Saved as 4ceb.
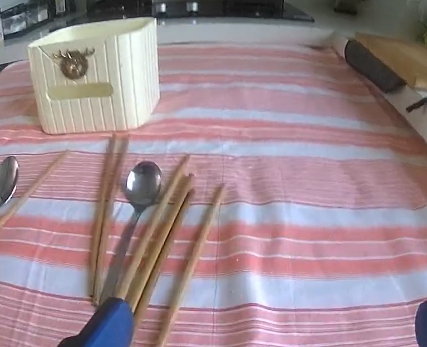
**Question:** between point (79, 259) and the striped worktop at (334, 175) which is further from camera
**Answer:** the striped worktop at (334, 175)

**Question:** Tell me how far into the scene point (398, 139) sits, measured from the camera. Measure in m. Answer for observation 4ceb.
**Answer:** about 0.406 m

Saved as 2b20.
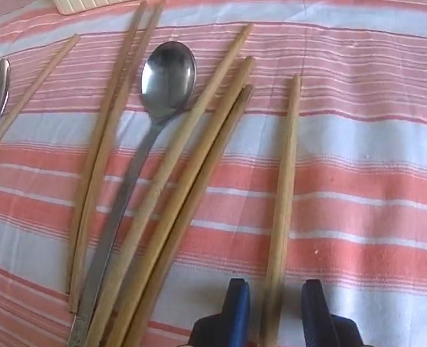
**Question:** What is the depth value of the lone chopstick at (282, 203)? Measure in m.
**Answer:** about 0.142 m

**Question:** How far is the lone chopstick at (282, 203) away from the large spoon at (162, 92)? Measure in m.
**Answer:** about 0.090 m

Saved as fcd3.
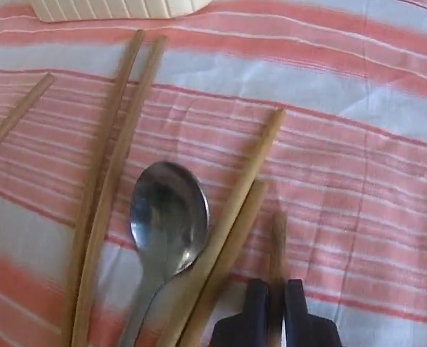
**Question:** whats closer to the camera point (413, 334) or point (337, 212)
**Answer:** point (413, 334)

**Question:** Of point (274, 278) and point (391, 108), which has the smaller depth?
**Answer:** point (274, 278)

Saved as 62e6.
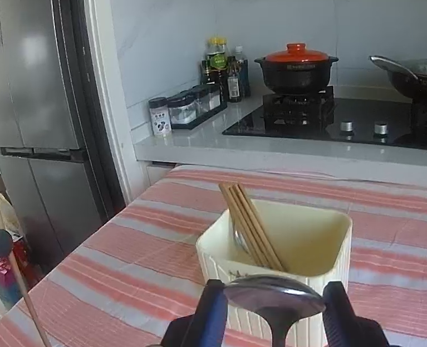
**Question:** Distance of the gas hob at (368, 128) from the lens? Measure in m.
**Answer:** about 0.834 m

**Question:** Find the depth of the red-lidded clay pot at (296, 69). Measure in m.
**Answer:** about 0.909 m

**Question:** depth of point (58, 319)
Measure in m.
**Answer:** about 0.468 m

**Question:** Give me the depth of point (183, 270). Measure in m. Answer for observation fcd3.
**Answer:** about 0.129 m

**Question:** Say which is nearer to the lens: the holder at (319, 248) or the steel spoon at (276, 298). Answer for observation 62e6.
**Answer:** the steel spoon

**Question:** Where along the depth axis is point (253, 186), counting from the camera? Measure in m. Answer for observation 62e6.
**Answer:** about 0.749 m

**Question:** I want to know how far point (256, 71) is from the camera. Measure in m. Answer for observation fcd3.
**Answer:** about 0.170 m

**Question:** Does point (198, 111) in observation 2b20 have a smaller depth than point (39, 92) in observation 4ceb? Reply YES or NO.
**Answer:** YES

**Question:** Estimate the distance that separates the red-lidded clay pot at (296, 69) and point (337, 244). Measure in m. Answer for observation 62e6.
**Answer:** about 0.645 m

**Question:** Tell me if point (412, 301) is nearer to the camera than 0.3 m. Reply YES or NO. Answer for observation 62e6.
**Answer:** NO

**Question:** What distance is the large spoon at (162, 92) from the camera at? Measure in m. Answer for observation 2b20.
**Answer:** about 0.182 m

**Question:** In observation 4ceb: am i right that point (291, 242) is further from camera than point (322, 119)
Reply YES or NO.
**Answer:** NO

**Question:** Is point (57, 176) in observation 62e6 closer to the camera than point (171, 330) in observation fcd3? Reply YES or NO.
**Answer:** NO

